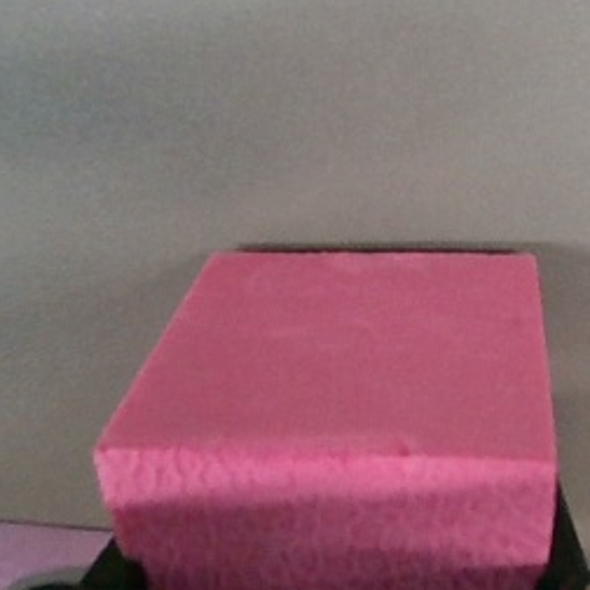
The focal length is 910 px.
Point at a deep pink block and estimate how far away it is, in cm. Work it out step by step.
Pixel: (328, 443)
Edges: (104, 494), (553, 494)
Apparent size = 553 - 104 = 449 px
Physical size: about 5.8 cm
Depth = focal length * physical size / apparent size = 910 * 5.8 / 449 = 11.8 cm
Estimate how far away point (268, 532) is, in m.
0.117
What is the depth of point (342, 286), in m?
0.154
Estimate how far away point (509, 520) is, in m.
0.115
